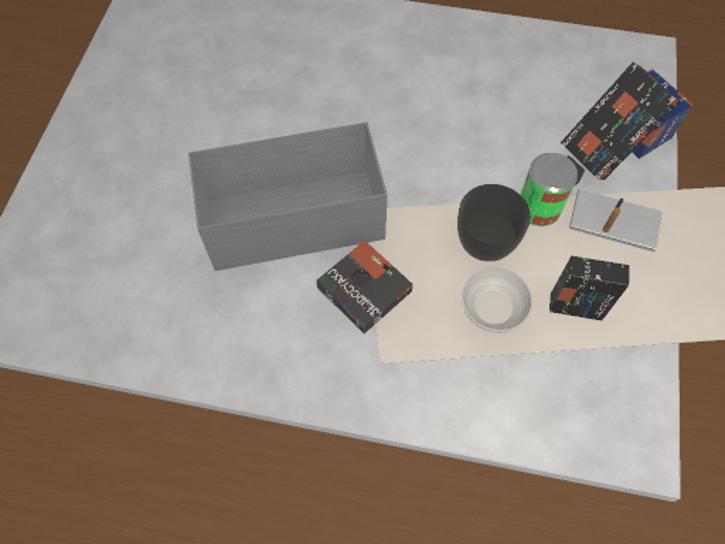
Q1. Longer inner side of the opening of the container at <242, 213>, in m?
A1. 0.275 m

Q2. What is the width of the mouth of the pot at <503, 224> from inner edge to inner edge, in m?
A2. 0.108 m

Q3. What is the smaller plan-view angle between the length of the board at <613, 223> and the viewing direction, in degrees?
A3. 71 degrees

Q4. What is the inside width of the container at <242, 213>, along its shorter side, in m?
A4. 0.133 m

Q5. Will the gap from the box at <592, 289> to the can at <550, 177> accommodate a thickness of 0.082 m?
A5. Yes

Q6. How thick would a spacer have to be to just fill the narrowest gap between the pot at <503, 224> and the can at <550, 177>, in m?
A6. 0.014 m

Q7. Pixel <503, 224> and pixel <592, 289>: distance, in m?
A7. 0.210 m

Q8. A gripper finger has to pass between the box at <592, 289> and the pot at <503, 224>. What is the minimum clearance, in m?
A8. 0.082 m

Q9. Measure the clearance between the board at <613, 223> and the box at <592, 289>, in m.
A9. 0.116 m

